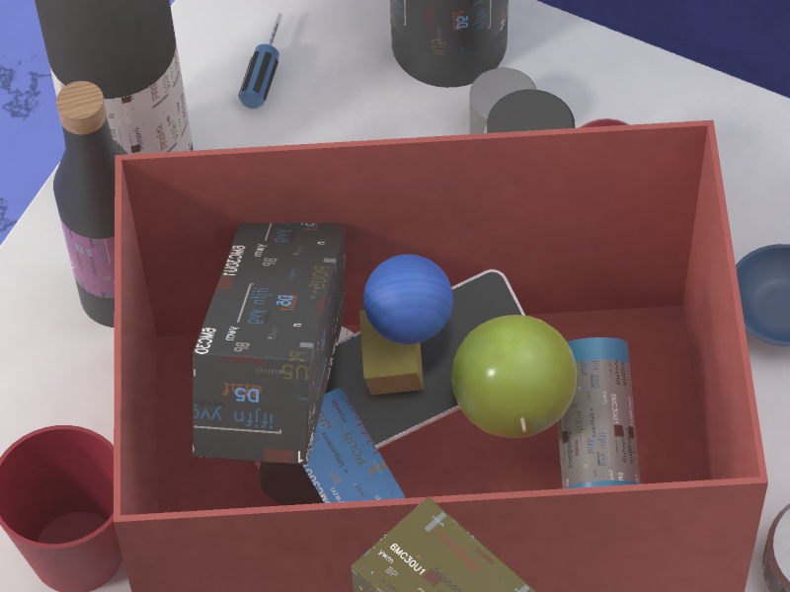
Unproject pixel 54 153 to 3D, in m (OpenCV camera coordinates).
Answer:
(-0.407, -0.171, 3.020)

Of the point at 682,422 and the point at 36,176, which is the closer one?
the point at 682,422

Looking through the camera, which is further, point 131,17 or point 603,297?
point 603,297

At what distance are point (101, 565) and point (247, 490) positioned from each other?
0.12 metres

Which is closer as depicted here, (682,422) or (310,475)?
(310,475)

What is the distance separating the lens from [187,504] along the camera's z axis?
170.8 centimetres

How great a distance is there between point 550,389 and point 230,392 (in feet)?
0.69

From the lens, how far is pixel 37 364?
1.77m

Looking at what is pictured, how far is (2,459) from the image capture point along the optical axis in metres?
1.62

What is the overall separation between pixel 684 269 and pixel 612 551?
28.4cm

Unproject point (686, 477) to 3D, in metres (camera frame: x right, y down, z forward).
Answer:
(0.198, 0.123, 1.711)

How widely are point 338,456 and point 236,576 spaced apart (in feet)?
0.43

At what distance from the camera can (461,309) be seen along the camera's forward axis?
65.27 inches

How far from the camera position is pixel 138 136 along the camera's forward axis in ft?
5.72

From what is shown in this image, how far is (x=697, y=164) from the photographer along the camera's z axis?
163.5 cm

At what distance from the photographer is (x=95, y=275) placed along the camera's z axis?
68.16 inches

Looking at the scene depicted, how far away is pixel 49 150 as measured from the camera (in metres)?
3.02
